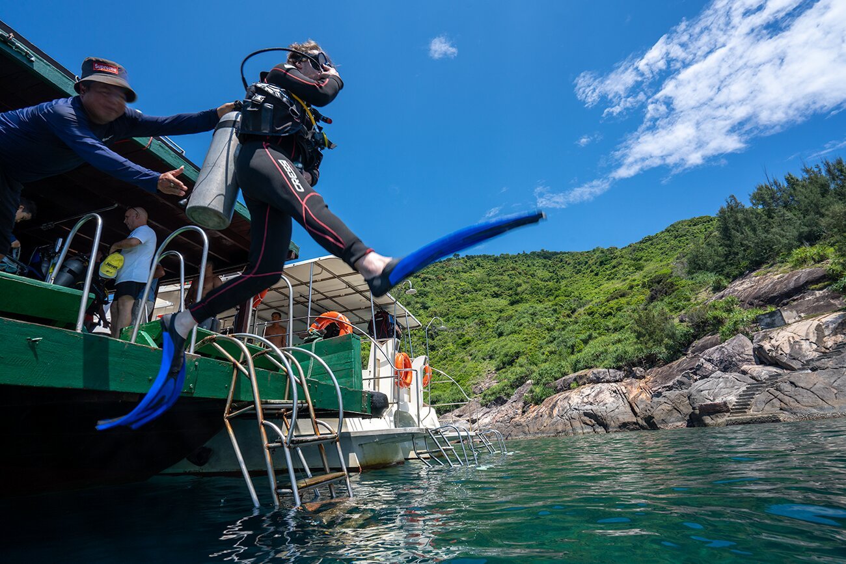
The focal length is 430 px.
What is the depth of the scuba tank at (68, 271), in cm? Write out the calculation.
Edge pixels: (77, 255), (65, 287)
Real size ≈ 32.1 cm
Size in the image = √((77 - 65)² + (287 - 255)²) = 34 px
Depth = focal length × real size / size in the image = 430 × 32.1 / 34 = 406.0 cm
